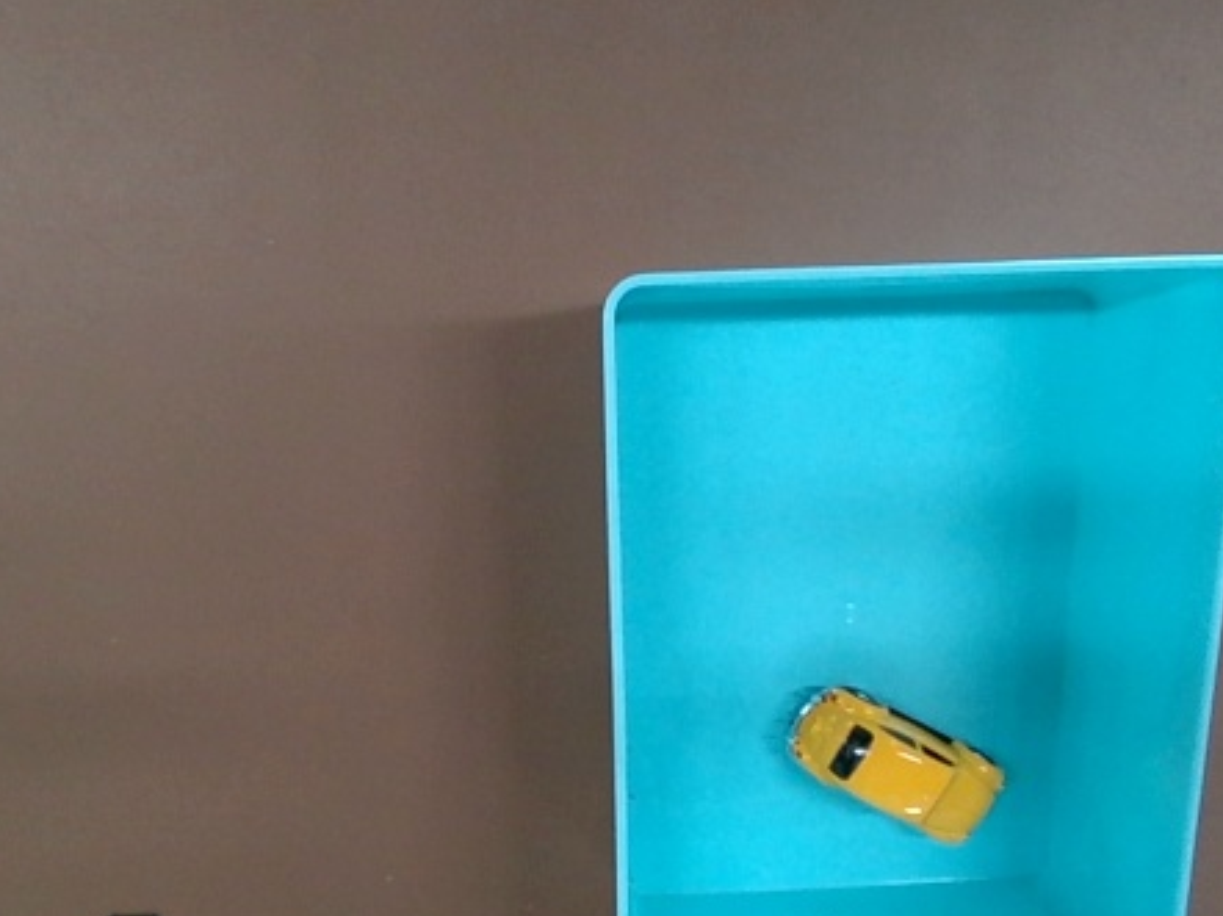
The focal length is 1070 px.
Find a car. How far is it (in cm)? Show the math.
Location: (897, 767)
Edges: (801, 717), (987, 810)
Apparent size = sqrt((987 - 801)^2 + (810 - 717)^2) = 208 px
Real size: about 9.9 cm
Depth = focal length * real size / apparent size = 1070 * 9.9 / 208 = 50.9 cm
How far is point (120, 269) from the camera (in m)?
0.474
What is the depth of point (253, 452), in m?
0.494
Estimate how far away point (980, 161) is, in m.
0.473
